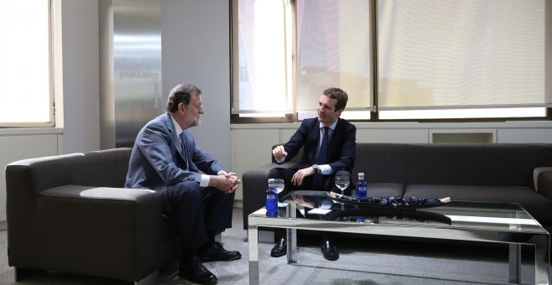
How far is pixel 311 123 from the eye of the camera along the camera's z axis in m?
3.79

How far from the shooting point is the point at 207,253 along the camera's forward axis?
125 inches

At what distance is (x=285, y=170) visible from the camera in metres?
3.58

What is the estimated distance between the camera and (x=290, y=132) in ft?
16.0

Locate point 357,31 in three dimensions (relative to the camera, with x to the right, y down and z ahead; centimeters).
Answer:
(79, -107, 479)

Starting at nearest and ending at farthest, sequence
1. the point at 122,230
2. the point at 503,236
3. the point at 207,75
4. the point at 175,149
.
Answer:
the point at 503,236 → the point at 122,230 → the point at 175,149 → the point at 207,75

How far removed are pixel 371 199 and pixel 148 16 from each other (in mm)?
2954

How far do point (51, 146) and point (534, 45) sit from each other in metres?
4.17

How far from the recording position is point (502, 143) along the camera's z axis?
3.88m

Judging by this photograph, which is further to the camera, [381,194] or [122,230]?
[381,194]

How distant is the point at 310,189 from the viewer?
11.8 feet

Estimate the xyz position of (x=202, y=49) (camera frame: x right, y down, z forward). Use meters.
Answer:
(-0.74, -0.93, 5.01)

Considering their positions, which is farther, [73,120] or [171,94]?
[73,120]

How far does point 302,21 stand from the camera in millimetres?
5008

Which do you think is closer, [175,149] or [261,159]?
[175,149]

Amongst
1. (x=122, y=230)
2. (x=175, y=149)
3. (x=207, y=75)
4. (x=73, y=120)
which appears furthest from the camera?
(x=207, y=75)

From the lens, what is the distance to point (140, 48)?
14.7ft

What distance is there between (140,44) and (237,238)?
2.00 m

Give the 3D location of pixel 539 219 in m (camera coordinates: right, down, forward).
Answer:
(1.66, 0.48, 3.14)

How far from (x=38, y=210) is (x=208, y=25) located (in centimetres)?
286

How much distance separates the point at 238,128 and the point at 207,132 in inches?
12.7

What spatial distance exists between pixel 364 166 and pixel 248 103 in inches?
64.6

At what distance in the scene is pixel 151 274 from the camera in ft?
8.90
